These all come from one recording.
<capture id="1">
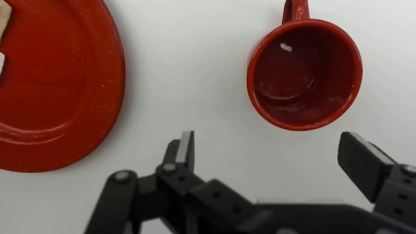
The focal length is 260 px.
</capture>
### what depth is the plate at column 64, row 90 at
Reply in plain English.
31.2 centimeters.

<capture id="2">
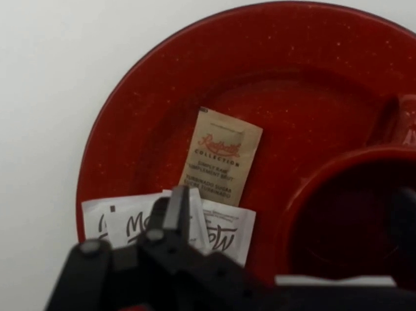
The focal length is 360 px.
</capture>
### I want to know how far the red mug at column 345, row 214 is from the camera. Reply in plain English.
It's about 22.1 centimeters away.

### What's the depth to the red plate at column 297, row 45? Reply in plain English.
20.7 centimeters from the camera.

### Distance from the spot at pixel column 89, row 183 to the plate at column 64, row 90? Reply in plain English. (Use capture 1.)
I'd say 12.4 centimeters.

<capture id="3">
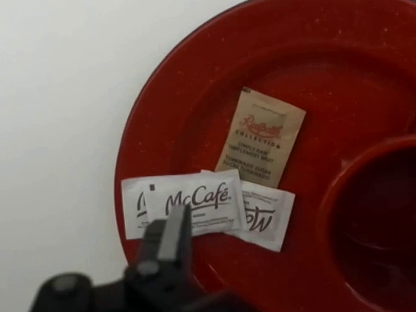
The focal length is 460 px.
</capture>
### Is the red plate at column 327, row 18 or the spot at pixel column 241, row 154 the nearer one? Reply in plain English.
It's the red plate at column 327, row 18.

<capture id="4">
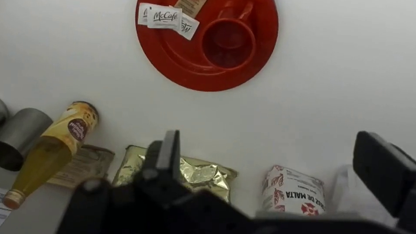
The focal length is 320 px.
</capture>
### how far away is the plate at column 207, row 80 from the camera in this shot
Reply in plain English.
Somewhere near 63.9 centimeters.

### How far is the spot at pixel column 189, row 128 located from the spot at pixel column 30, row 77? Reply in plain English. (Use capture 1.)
Around 19.4 centimeters, point to point.

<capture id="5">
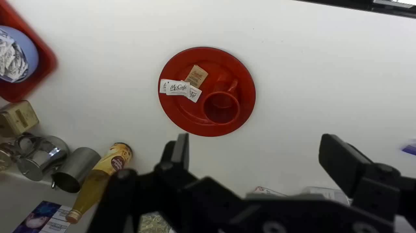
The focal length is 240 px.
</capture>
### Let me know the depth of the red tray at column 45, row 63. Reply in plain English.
It's roughly 69.0 centimeters from the lens.

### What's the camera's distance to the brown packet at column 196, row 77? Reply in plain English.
Estimated at 62.7 centimeters.

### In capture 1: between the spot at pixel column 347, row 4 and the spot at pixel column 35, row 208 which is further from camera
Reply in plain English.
The spot at pixel column 35, row 208 is more distant.

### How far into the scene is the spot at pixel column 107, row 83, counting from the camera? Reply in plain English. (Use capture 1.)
About 29.5 centimeters.

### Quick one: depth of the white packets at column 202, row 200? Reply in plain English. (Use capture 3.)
About 30.7 centimeters from the camera.

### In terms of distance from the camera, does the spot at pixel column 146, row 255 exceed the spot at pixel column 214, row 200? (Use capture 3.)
Nope

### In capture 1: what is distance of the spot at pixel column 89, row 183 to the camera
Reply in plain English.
About 35.1 centimeters from the camera.

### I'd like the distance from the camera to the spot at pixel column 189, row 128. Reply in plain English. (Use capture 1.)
It's about 31.9 centimeters away.

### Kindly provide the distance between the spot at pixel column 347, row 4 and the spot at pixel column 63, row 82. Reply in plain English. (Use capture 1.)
Around 32.5 centimeters.

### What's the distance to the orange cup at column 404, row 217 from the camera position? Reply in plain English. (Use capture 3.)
28.2 centimeters or so.

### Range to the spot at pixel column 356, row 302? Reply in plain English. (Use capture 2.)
It's about 8.9 centimeters away.

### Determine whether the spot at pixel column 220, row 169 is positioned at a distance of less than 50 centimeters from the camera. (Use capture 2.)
Yep

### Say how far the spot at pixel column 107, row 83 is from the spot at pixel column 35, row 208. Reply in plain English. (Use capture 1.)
I get 21.7 centimeters.

